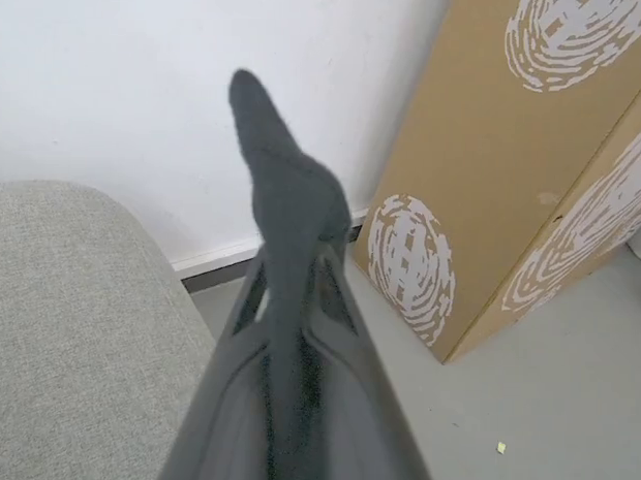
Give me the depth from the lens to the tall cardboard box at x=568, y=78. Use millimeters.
508
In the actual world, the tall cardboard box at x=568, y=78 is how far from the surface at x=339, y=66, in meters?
0.269
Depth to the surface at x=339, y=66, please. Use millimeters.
639
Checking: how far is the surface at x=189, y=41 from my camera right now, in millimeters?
501
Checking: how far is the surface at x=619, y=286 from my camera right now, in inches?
39.6
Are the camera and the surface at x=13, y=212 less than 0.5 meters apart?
Yep.
